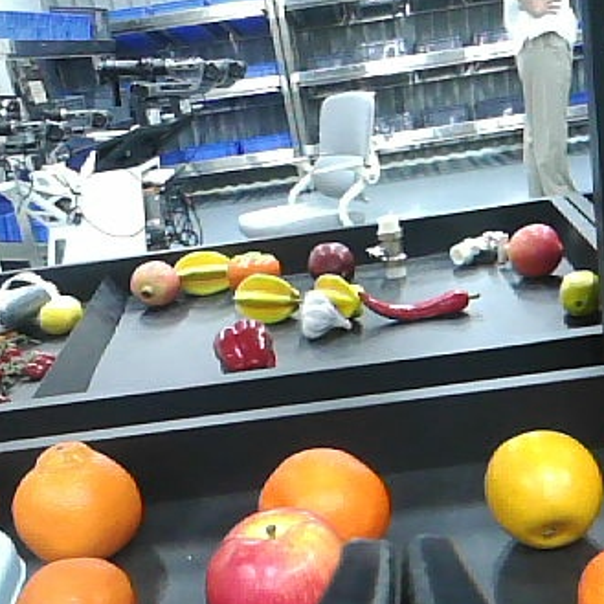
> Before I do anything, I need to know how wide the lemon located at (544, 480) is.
84 mm
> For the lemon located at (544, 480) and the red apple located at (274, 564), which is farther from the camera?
the lemon
